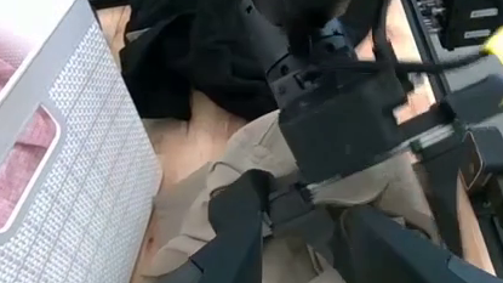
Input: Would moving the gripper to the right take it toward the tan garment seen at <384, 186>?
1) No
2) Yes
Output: 2)
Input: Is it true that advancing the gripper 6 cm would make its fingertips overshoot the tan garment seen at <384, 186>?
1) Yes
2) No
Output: 2)
